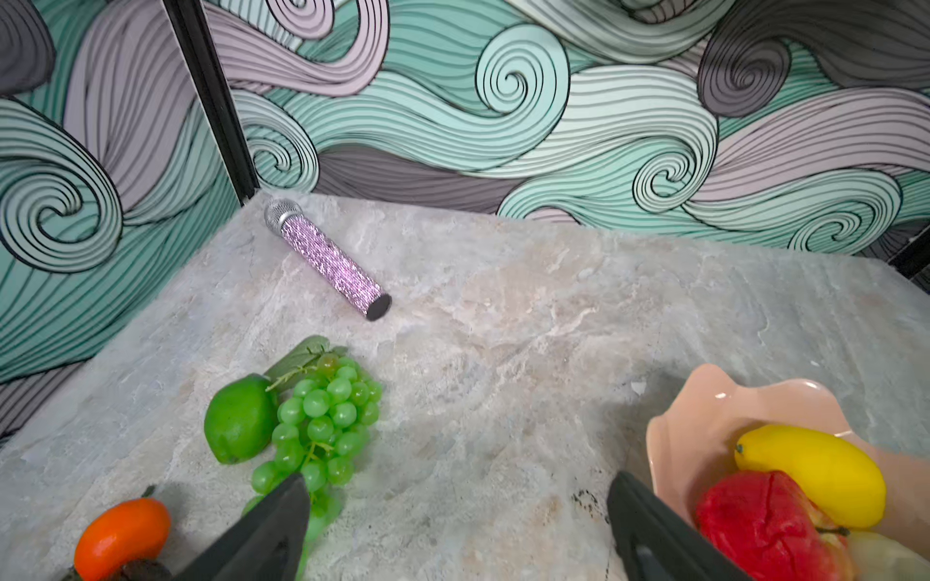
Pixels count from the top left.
**To back off from the sparkly purple microphone, should the gripper head right or left in the camera's view?**
right

**To move the sparkly purple microphone away from the middle of the image, do I slide it right or left?**
left

**Swinging the camera to the left, is the bowl at pixel (715, 410) lost from view later or earlier than the middle of the current shot?**
earlier

